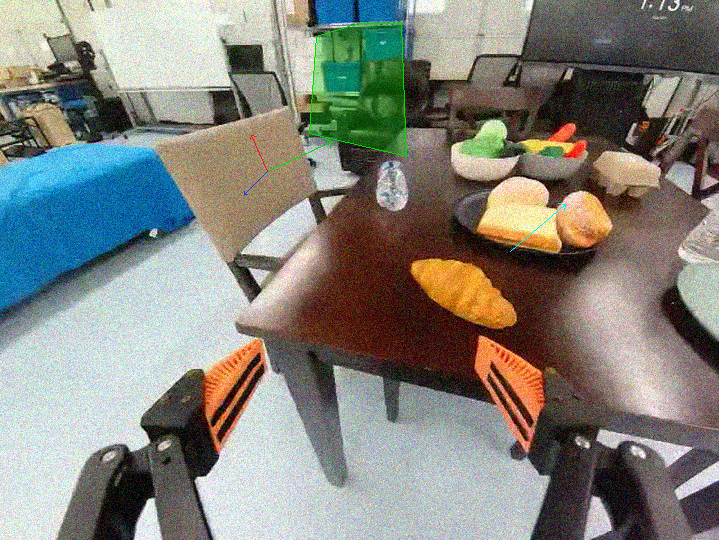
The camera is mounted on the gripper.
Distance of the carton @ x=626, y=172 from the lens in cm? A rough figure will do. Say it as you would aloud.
Fifty-seven centimetres

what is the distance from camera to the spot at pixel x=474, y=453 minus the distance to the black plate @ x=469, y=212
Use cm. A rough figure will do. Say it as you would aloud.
Thirty-two centimetres

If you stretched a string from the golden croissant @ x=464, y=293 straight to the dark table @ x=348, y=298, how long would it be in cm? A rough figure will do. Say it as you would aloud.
Fourteen centimetres

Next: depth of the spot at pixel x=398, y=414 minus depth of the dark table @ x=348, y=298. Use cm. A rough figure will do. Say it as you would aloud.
Fifty-nine centimetres

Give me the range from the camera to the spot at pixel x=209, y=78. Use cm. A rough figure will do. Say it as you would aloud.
Three hundred sixty-one centimetres

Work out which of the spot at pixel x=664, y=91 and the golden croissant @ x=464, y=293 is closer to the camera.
The golden croissant @ x=464, y=293

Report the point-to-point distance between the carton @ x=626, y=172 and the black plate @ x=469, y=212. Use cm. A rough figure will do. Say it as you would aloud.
Thirty-eight centimetres

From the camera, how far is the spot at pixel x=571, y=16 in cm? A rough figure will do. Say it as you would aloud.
Two hundred twenty-two centimetres

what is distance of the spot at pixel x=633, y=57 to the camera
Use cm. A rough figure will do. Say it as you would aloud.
Two hundred twenty-one centimetres

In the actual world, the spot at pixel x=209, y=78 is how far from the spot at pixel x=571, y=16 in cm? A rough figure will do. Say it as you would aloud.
Four hundred twenty centimetres

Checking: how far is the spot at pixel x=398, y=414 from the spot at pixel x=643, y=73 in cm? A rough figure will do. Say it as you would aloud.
Three hundred fifty-one centimetres

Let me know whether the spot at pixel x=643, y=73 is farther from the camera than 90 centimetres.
Yes

